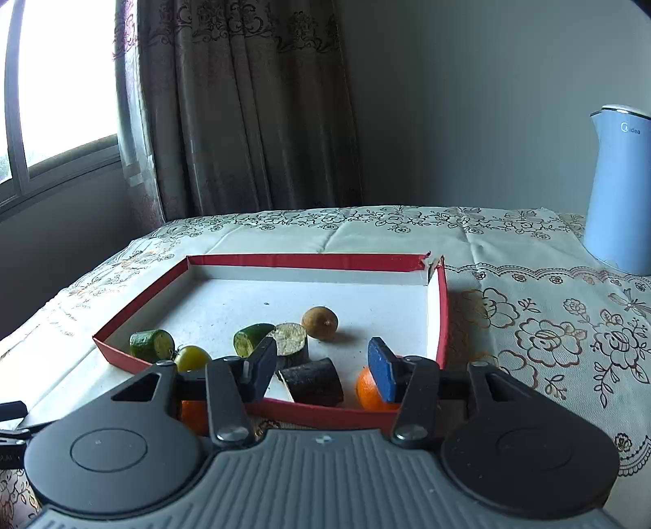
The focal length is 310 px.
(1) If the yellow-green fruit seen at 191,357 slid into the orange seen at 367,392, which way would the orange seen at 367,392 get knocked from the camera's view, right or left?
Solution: right
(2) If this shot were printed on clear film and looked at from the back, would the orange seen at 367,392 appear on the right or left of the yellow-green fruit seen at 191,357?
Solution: left
